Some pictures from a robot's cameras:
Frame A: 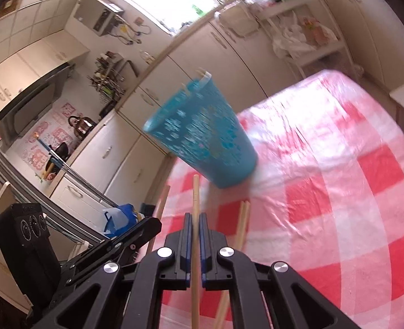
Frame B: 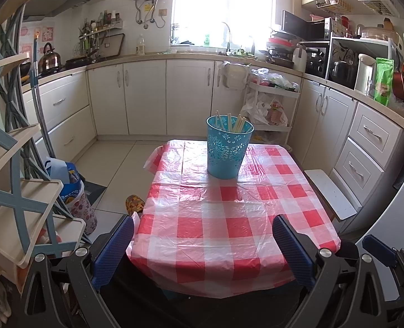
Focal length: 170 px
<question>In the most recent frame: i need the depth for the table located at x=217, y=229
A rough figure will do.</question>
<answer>About 0.37 m</answer>
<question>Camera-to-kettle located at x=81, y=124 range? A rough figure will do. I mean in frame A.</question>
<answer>About 1.37 m</answer>
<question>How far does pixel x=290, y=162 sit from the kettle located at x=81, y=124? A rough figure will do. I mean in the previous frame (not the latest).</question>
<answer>About 1.79 m</answer>
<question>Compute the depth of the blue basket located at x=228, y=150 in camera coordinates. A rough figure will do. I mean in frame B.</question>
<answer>About 0.45 m</answer>
